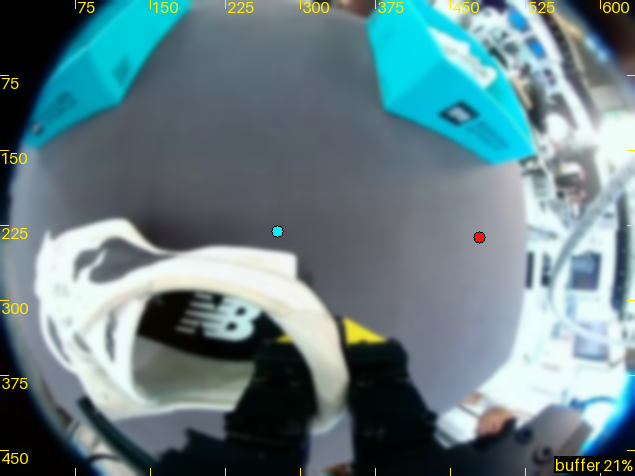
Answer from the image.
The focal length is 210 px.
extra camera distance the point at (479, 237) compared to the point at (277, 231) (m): 0.135
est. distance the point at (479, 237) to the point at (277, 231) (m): 0.383
